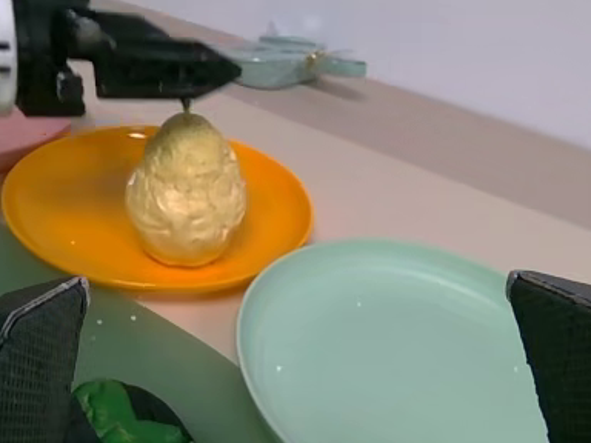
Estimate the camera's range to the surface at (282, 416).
Approximately 10.5 inches.
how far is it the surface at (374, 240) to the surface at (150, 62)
Approximately 6.9 inches.
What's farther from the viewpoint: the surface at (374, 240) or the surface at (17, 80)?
The surface at (374, 240).
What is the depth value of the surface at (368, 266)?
Approximately 14.8 inches.
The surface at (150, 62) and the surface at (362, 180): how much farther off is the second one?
Approximately 8.2 inches.
